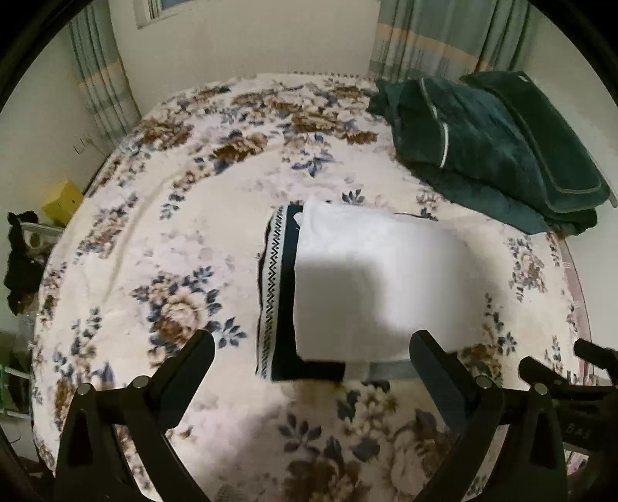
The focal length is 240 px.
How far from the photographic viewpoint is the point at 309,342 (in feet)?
0.751

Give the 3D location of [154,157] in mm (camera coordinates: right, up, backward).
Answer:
(-481, 316, -540)

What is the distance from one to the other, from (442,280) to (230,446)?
1.263 ft

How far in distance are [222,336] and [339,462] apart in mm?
281

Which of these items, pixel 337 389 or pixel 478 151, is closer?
pixel 337 389

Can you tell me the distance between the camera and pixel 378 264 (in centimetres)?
24.5

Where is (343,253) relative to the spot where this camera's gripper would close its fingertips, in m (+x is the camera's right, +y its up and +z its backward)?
(0.030, 0.045, -0.117)

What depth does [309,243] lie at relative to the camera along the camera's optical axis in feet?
0.830

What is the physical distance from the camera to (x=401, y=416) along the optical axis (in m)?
0.314

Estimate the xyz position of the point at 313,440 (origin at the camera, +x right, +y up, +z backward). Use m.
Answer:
(-0.002, -0.273, -0.290)

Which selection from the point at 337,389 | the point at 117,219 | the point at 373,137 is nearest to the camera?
the point at 337,389

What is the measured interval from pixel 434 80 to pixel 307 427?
900 mm

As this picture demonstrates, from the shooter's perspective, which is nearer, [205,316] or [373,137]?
[205,316]

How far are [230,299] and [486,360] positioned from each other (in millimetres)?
513

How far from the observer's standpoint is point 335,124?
0.633 metres

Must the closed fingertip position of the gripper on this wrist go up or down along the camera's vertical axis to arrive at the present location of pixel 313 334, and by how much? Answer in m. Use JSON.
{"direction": "down", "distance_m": 0.037}

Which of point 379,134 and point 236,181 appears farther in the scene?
point 379,134

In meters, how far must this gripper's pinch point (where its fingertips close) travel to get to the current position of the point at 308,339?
0.107

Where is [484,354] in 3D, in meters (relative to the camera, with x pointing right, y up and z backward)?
(0.347, -0.188, -0.365)

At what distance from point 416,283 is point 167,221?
1.595 feet

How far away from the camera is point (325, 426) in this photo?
0.303 metres

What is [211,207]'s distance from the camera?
459 mm

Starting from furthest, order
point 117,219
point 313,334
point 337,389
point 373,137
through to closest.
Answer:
1. point 373,137
2. point 117,219
3. point 337,389
4. point 313,334

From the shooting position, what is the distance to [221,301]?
37.4cm

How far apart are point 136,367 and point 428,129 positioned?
0.824 meters

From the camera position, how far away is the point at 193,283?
382 millimetres

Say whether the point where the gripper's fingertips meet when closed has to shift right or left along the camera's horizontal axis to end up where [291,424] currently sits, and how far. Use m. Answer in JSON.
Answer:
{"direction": "left", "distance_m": 0.035}
